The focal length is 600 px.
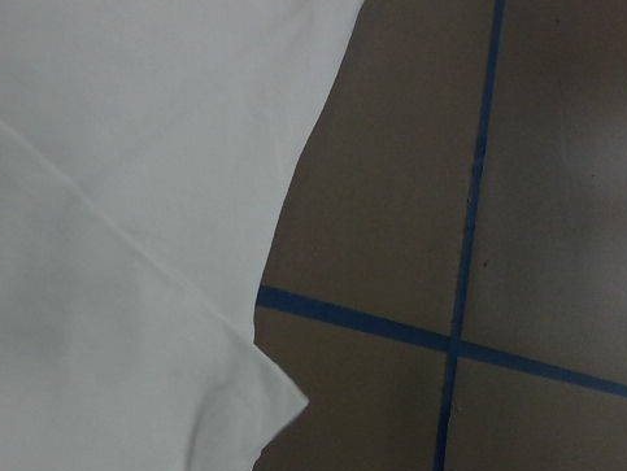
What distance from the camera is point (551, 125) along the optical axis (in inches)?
17.97

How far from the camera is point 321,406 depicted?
0.288m

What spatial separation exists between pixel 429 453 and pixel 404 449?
0.88 inches

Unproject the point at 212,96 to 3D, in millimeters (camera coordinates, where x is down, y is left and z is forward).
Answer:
(-59, 43, 260)

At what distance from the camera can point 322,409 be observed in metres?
0.288

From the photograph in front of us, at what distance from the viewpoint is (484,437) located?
375 mm

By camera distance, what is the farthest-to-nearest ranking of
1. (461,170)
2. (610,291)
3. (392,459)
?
(610,291) > (461,170) > (392,459)

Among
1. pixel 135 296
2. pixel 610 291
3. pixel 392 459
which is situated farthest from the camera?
pixel 610 291

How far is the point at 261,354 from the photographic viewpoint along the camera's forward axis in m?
0.264

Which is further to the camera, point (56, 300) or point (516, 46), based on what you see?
point (516, 46)

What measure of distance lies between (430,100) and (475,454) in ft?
0.708

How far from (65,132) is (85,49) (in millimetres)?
33

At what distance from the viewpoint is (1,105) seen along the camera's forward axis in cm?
20.0

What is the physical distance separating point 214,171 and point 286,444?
12.7 centimetres

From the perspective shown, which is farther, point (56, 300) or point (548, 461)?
point (548, 461)

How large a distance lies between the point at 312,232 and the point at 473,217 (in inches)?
5.31

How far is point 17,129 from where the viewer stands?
0.203 m

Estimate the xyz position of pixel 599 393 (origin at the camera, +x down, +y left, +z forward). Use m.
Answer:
(0.126, -0.226, 0.481)

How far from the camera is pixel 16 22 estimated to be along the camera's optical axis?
20.5 centimetres

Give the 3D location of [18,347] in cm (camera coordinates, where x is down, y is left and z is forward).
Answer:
(3.7, 9.9, 19.8)

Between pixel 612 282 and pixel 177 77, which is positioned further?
pixel 612 282

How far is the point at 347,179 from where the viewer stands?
0.311 m

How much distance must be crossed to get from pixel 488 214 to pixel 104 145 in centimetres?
25.6
